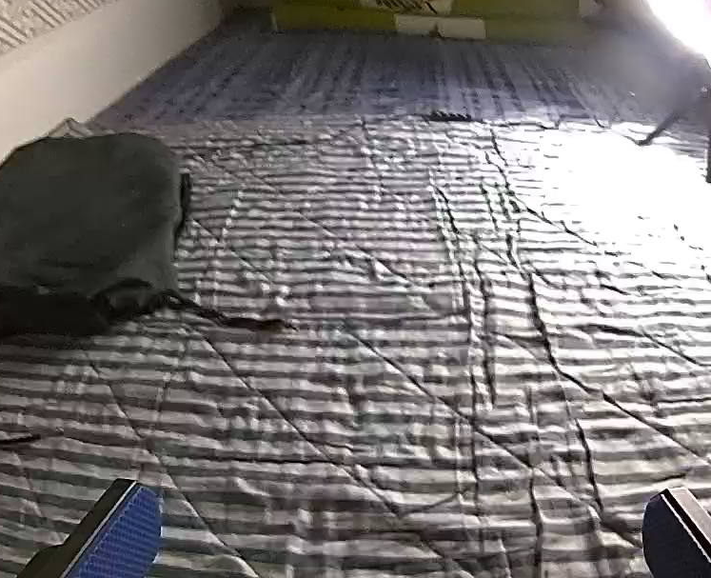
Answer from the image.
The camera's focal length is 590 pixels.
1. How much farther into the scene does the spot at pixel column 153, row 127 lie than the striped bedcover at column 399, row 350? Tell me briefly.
Looks like 46.2 centimetres.
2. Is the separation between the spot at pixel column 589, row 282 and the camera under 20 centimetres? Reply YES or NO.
NO
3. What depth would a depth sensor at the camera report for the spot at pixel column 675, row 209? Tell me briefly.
Roughly 70.2 centimetres from the viewpoint.
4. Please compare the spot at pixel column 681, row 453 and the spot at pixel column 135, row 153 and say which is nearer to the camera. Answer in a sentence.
The spot at pixel column 681, row 453 is the nearer one.
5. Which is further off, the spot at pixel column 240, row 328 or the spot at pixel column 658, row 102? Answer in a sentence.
The spot at pixel column 658, row 102 is more distant.
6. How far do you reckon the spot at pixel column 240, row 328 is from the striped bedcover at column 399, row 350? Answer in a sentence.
The distance is about 15.1 centimetres.
